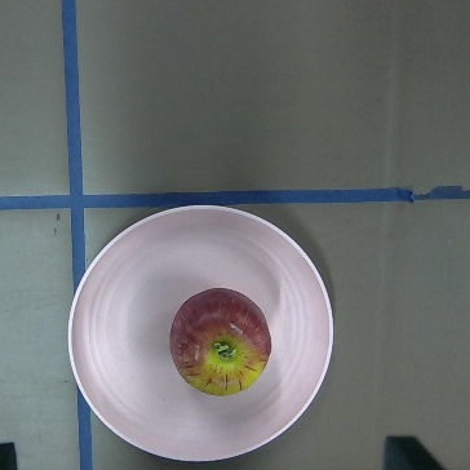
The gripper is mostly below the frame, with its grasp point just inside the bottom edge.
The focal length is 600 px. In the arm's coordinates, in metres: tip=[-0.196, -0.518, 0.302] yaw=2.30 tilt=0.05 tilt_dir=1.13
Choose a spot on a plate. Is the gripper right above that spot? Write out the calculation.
Plate: pixel (181, 251)
Spot straight below the gripper: (157, 253)
Gap right in the image ~ 0.019 m
Gap up in the image ~ 0.002 m
Image right, in the arm's axes = (cos(yaw), sin(yaw)) = (cos(2.30), sin(2.30)) = (-0.666, 0.746)
Image up, in the arm's axes = (-sin(yaw), cos(yaw)) = (-0.746, -0.666)
Move = gap right * image right + gap up * image up = 0.019 * (-0.666, 0.746) + 0.002 * (-0.746, -0.666) = (-0.014, 0.013) m
Target = tip + move = (-0.196, -0.518) + (-0.014, 0.013) = (-0.210, -0.505) m
Length of the move = sqrt((-0.014)**2 + 0.013**2) = 0.019 m
Lined up (within 0.02 m)? 0.019 < 0.02, so yes
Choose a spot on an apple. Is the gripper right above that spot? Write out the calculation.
Apple: pixel (218, 335)
Spot straight below the gripper: (157, 253)
Gap right in the image ~ 0.040 m
Gap up in the image ~ -0.045 m
Image right, in the arm's axes = (cos(yaw), sin(yaw)) = (cos(2.30), sin(2.30)) = (-0.666, 0.746)
Image up, in the arm's axes = (-sin(yaw), cos(yaw)) = (-0.746, -0.666)
Move = gap right * image right + gap up * image up = 0.040 * (-0.666, 0.746) + (-0.045) * (-0.746, -0.666) = (0.007, 0.060) m
Target = tip + move = (-0.196, -0.518) + (0.007, 0.060) = (-0.189, -0.458) m
Length of the move = sqrt(0.007**2 + 0.060**2) = 0.060 m
Lined up (within 0.02 m)? 0.060 >= 0.02, so no
